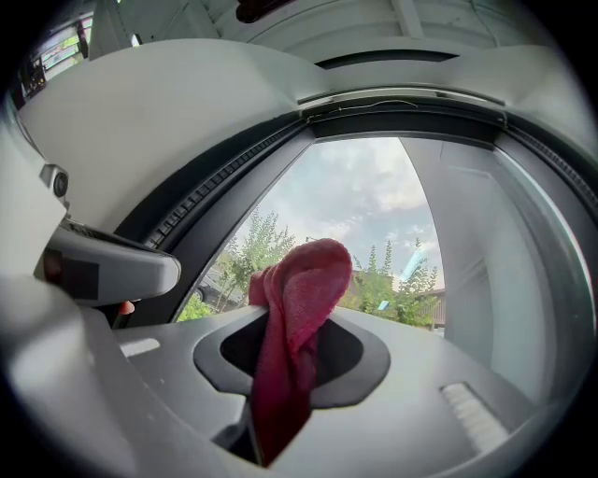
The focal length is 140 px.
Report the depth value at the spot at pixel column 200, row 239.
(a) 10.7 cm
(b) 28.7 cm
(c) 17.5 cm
c
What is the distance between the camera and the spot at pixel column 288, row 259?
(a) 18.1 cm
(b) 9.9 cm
b
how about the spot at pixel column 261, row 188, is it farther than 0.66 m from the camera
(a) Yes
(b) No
b
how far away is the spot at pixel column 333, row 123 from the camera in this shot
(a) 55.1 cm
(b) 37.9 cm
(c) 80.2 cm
b
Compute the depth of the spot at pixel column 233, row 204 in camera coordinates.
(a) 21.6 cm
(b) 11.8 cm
a
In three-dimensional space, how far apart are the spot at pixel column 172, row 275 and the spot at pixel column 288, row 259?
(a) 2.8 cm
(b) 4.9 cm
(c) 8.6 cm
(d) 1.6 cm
c
